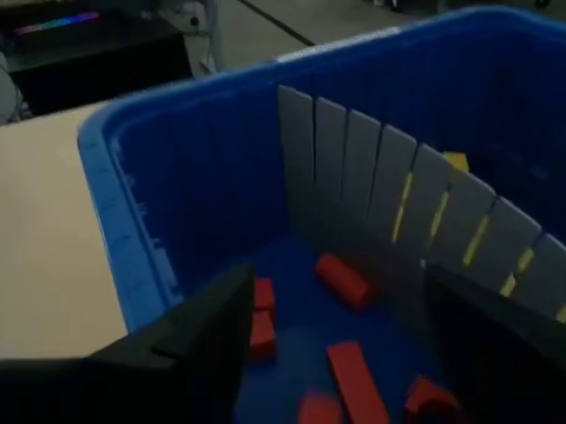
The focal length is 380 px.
- 3D distance between the spot at (x=30, y=35) and the spot at (x=413, y=399) (inches): 73.6
- depth to the spot at (x=449, y=54) (inches): 14.9
- the spot at (x=413, y=399) depth (inches): 11.0
- the spot at (x=401, y=141) vs the spot at (x=30, y=35) nearer camera: spot at (x=401, y=141)
- camera depth of the spot at (x=311, y=112) (inches): 12.4
- the spot at (x=76, y=336) camera distance (inches): 15.8
